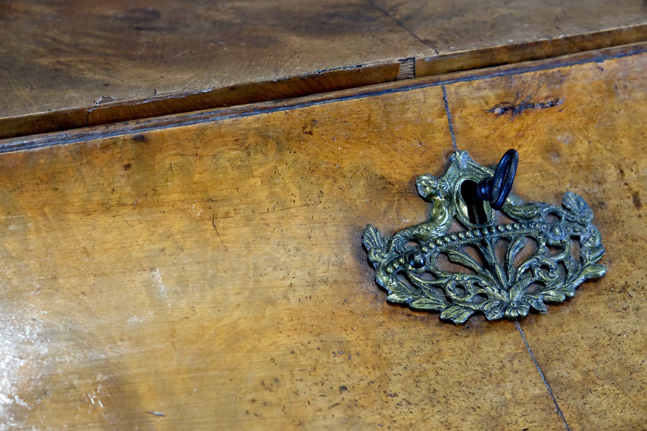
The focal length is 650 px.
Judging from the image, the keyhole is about 2 centimeters long.
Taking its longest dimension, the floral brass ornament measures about 10 centimeters.
